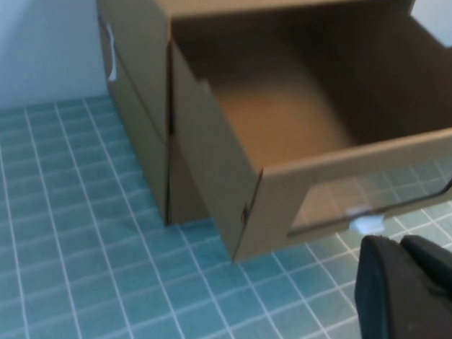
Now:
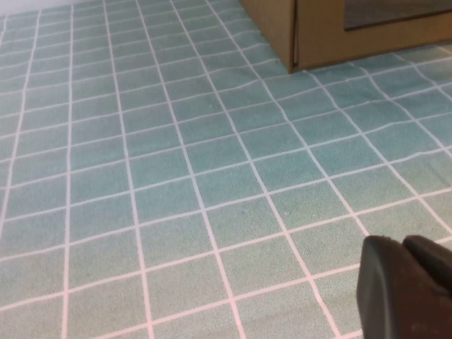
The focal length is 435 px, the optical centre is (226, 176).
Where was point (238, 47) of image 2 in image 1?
[123, 192]
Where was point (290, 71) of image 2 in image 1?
[165, 225]
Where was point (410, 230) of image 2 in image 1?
out of view
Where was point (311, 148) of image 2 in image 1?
[177, 315]
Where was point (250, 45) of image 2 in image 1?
[133, 190]
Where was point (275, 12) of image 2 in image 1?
[154, 179]
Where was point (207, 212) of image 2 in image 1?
out of view
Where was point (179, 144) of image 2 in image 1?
[70, 310]
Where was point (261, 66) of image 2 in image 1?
[142, 217]
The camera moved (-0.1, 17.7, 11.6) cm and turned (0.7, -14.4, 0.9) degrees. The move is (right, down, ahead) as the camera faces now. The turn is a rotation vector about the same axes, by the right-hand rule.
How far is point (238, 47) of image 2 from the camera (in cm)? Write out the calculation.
Same point in image 1: (123, 192)
Lens distortion: small
Without the rotation = (123, 192) rotated by (-0.7, 14.4, -0.9) degrees = (234, 198)
Shift in y = 198 - 47 = 151 px
Pixels from centre = 198 - 176 = 22 px
Depth = (focal length * move down - pixels from centre * move ahead) / shift = (435 * 17.7 - 22 * 11.6) / 151 = (7699.5 - 255.2) / 151 = 7444.3 / 151 = 49.3 cm
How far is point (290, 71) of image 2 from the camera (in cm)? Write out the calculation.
Same point in image 1: (165, 225)
Lens distortion: small
Without the rotation = (165, 225) rotated by (-0.7, 14.4, -0.9) degrees = (276, 230)
Shift in y = 230 - 71 = 159 px
Pixels from centre = 230 - 176 = 54 px
Depth = (focal length * move down - pixels from centre * move ahead) / shift = (435 * 17.7 - 54 * 11.6) / 159 = (7699.5 - 626.4) / 159 = 7073.1 / 159 = 44.5 cm
